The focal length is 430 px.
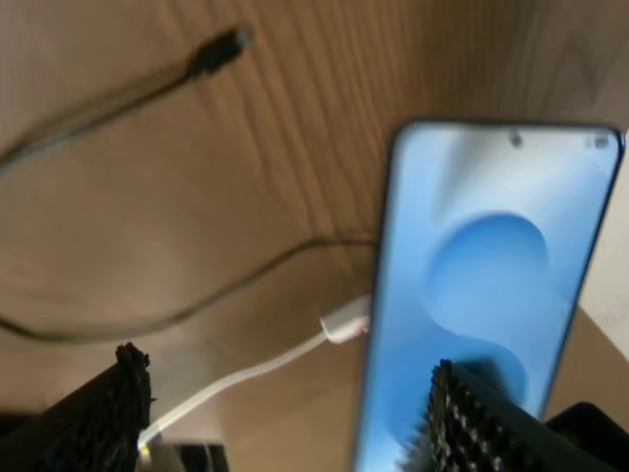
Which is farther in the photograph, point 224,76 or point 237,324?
point 237,324

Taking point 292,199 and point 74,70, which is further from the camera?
point 292,199

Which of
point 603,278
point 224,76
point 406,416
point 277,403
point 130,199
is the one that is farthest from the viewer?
point 277,403

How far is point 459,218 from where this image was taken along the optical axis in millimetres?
133

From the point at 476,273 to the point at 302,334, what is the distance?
0.466m

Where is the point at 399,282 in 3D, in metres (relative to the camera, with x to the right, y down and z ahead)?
(0.027, 0.015, 0.136)

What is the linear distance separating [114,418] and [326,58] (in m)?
0.217

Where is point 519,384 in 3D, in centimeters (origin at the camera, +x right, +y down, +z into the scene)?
(7.5, 5.5, 16.0)

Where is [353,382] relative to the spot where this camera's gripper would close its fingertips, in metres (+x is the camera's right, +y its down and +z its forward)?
(0.091, 0.290, 0.853)

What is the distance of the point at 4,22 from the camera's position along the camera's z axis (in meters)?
0.165

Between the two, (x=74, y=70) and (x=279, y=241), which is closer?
(x=74, y=70)

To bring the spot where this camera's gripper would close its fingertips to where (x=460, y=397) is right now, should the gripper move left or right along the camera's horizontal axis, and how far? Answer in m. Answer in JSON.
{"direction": "right", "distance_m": 0.036}

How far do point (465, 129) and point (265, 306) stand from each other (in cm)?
37.3

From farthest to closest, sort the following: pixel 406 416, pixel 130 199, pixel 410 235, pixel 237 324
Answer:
pixel 237 324 > pixel 130 199 > pixel 406 416 > pixel 410 235

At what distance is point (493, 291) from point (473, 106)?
0.237 metres

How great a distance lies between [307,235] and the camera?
15.31 inches

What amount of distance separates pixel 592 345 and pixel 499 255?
2.860 ft

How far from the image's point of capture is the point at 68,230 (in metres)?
0.266

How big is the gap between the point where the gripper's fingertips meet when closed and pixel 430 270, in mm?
64

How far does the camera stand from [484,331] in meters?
0.148

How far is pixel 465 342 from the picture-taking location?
149mm

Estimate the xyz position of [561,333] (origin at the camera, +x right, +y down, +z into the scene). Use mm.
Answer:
(89, 35, 157)

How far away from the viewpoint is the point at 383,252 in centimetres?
13.4

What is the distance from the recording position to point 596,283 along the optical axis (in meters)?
0.775

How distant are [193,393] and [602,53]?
60.5 centimetres

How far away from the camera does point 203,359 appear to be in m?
0.522

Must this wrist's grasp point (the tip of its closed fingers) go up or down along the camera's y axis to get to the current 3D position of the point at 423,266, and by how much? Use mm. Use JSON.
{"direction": "up", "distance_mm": 24}
